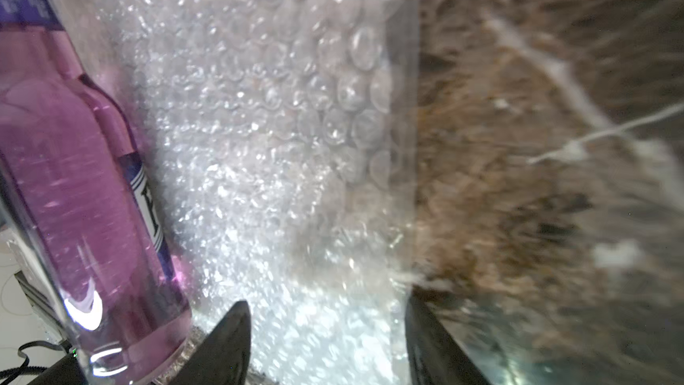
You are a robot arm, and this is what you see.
the 3d offset from hand to the purple wine bottle in hand frame -> left by 120 millimetres; up by 45 millimetres; forward by 43 millimetres
what move, relative to the hand itself, reaches the bubble wrap at pixel (x=258, y=25) -> left by 24 millimetres; up by 86 millimetres; forward by 37 millimetres
